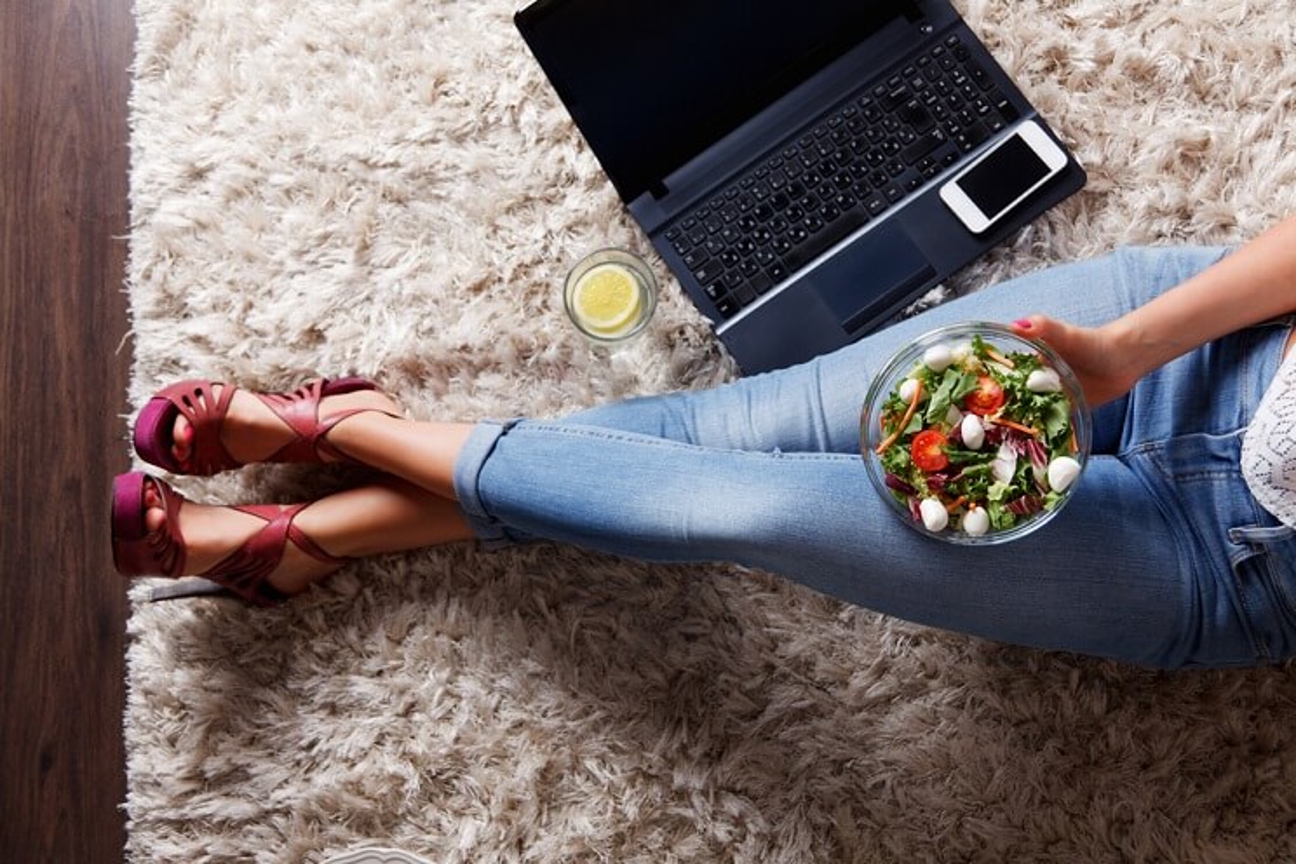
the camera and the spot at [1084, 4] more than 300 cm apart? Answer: nope
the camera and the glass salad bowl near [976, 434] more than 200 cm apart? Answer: nope
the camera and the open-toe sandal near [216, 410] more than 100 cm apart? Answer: yep
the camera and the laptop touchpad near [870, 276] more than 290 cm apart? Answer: nope
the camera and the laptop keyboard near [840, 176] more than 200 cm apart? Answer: nope
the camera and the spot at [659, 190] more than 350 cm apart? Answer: nope
